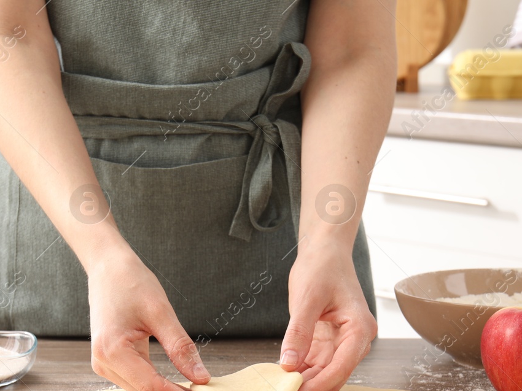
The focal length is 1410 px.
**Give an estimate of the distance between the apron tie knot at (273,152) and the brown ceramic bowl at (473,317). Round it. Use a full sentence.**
The apron tie knot at (273,152) and the brown ceramic bowl at (473,317) are 0.2 meters apart.

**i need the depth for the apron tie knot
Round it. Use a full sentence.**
The range from the camera to the apron tie knot is 1.2 meters.

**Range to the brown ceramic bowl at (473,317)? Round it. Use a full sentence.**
The brown ceramic bowl at (473,317) has a depth from the camera of 1.2 meters.

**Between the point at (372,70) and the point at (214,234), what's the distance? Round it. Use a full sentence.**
The distance separating the point at (372,70) and the point at (214,234) is roughly 0.2 meters.

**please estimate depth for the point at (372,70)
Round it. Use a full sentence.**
The point at (372,70) is at a depth of 1.2 meters.

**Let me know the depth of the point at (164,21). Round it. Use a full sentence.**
Measured from the camera, the point at (164,21) is 1.2 meters away.

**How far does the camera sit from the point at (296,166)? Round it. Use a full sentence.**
The point at (296,166) sits 1.2 meters from the camera.

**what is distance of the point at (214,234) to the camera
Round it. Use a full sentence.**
In camera coordinates, the point at (214,234) has a depth of 1.2 meters.

